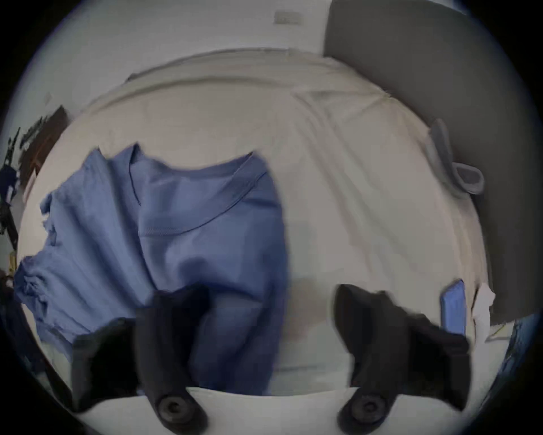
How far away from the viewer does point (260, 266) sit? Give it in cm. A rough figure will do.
11
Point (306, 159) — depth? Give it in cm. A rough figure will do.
16
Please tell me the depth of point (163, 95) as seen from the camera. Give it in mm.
241
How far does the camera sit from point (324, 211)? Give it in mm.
133
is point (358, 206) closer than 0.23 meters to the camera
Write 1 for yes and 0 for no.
1
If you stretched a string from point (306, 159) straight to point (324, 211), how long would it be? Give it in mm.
62
